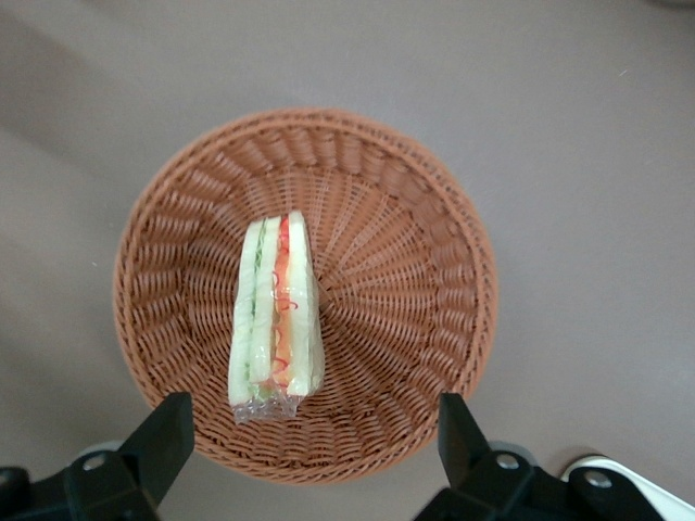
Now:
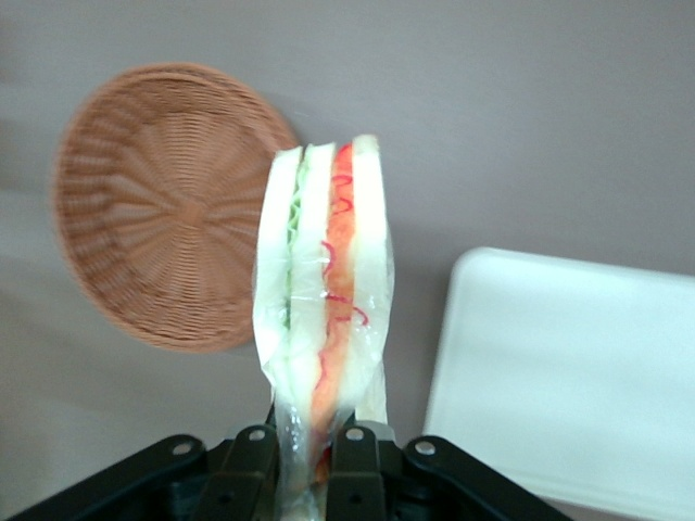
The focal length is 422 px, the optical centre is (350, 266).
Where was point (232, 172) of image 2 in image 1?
[381, 271]
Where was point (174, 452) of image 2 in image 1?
on the gripper
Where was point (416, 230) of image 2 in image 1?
[545, 410]
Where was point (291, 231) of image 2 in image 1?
moved
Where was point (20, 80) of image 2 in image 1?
[142, 30]
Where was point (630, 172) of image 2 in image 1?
out of view
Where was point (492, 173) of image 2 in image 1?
[645, 384]
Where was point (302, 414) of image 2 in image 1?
moved
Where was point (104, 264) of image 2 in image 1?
[161, 312]
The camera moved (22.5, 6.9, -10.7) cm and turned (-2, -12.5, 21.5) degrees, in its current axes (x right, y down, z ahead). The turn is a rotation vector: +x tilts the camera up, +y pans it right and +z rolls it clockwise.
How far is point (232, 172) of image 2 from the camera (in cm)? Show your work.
In image 1: (381, 271)
Lens distortion: small
With the camera's turn undone = (381, 271) rotated by (2, 12.5, -21.5) degrees = (471, 227)
Disparity in x = 471 − 232 = 239 px
Pixels from centre = 471 − 350 = 121 px
Depth = (focal length × move right − pixels from centre × move ahead) / disparity = (422 × 22.5 − 121 × (-10.7)) / 239 = (9495 − (-1294.7)) / 239 = 10789.7 / 239 = 45.1 cm
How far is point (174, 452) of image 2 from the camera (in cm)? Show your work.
In image 1: it moves with the camera, so can't triangulate
Estimated depth ≈ 10.6 cm
